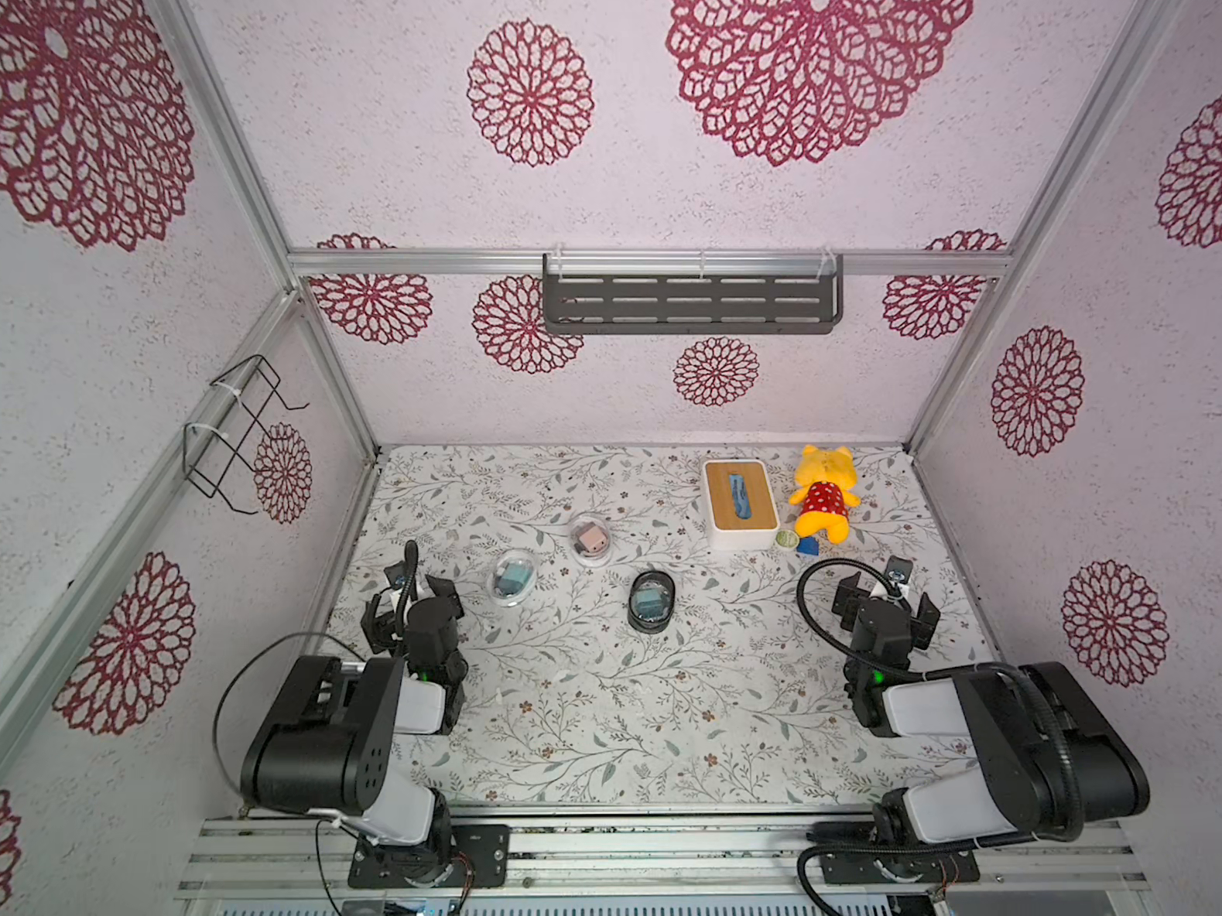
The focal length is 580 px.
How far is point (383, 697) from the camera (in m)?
0.490
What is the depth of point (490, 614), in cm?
98.7
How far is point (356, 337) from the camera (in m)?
1.065
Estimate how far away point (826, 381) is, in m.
1.169
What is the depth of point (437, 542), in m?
1.084
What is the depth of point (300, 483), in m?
1.031
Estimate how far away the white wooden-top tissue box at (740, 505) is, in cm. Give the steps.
True span ≈ 13.9 cm
Endpoints: (703, 505), (777, 505)
Span in the image = 777 − 703 = 74 px
Distance = focal length × true span / span in the image = 580 × 13.9 / 74 = 108.9 cm
